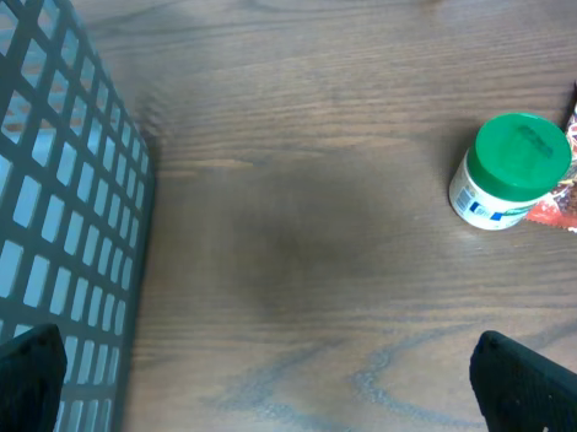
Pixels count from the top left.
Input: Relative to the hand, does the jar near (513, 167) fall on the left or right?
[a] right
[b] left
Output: [a] right
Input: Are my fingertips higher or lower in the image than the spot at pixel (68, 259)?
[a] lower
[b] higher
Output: [a] lower
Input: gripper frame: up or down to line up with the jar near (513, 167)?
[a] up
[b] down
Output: [b] down
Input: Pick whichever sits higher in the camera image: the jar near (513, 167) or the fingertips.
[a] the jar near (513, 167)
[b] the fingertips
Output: [a] the jar near (513, 167)
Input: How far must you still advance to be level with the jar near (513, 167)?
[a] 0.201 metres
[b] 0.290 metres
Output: [a] 0.201 metres
